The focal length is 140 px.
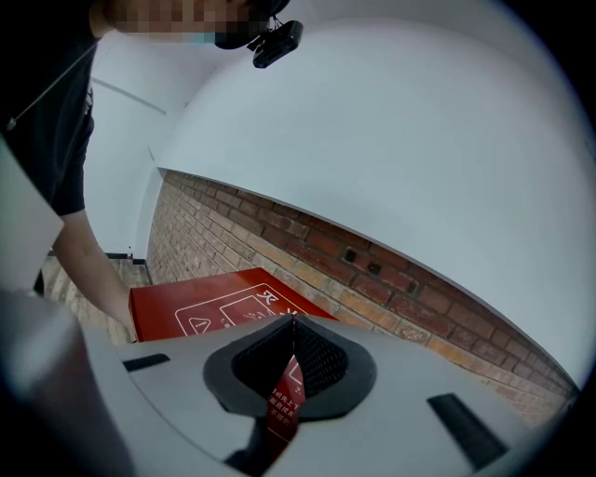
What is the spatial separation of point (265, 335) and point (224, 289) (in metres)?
0.100

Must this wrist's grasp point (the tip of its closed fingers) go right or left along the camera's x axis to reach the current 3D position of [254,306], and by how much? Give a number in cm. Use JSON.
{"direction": "left", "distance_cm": 3.8}

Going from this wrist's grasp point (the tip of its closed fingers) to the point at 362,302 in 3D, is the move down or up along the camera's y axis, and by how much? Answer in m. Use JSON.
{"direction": "down", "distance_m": 0.114}

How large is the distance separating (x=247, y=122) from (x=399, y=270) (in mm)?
758

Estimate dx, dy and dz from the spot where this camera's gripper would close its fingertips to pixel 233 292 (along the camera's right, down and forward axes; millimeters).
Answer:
(-66, 3, 49)

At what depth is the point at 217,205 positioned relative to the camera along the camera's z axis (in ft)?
2.302

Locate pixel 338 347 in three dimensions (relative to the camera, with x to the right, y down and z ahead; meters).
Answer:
(0.023, 0.054, 0.063)

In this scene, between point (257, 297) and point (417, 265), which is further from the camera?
point (417, 265)

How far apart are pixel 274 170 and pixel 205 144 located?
59.6 cm

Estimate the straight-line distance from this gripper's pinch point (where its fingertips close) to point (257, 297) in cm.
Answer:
7.1

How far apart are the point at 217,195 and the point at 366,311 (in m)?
0.873

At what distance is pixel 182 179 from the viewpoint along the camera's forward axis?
102.9 centimetres

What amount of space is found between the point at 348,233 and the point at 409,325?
1.080 feet

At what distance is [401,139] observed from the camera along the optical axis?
22.4 centimetres

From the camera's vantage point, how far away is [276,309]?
15.7 centimetres

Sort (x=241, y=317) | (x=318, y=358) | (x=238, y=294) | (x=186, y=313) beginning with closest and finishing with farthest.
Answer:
1. (x=318, y=358)
2. (x=186, y=313)
3. (x=241, y=317)
4. (x=238, y=294)

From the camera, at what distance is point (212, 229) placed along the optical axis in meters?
0.704

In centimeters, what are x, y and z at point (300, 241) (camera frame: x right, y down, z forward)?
(2.0, -1.1, 47.3)

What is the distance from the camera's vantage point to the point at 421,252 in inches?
8.18

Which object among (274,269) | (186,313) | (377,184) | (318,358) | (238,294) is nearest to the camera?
(318,358)

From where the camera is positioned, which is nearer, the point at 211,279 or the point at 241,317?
the point at 241,317

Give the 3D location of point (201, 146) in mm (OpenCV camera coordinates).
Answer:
(-526, -559, 619)

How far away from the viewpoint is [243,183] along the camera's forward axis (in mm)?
414

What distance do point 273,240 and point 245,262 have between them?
0.165m

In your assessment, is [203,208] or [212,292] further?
[203,208]

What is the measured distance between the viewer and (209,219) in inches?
28.75

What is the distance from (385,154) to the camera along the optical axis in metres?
0.242
